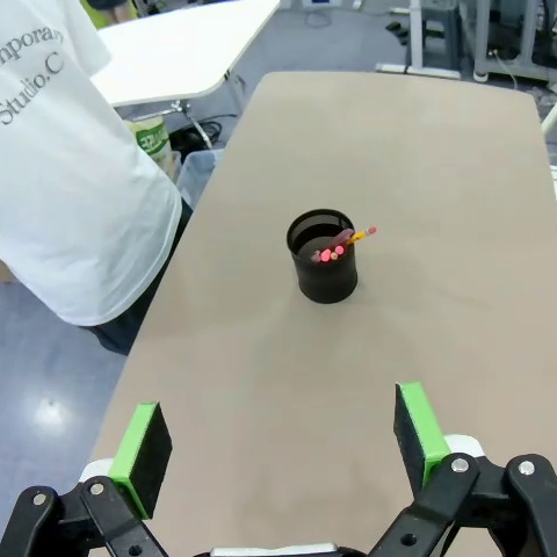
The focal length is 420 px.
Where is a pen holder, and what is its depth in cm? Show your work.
Pixel: (325, 283)
Edge pixels: (318, 209), (325, 303)
Apparent size = sqrt((325 - 318)^2 + (303 - 209)^2) = 94 px
Real size: about 12.3 cm
Distance from the camera = focal length * real size / apparent size = 420 * 12.3 / 94 = 55.0 cm
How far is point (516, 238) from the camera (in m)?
0.554
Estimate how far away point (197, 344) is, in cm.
57.3
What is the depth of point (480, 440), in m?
0.433
